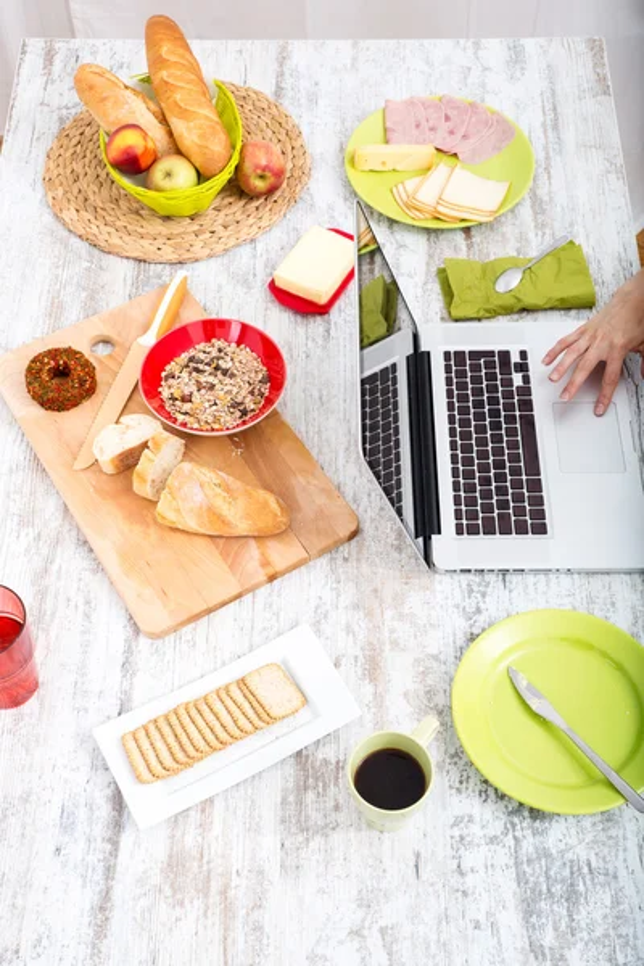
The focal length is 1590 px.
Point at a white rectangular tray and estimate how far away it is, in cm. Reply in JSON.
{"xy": [242, 752], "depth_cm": 165.2}
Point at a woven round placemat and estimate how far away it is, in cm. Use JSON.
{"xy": [169, 234], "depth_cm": 205.9}
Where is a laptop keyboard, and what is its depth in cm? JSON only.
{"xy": [493, 445], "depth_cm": 184.6}
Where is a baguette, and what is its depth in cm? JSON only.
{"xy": [185, 97], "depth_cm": 202.1}
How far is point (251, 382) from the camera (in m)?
1.89
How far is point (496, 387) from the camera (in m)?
1.90
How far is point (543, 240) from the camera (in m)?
2.07
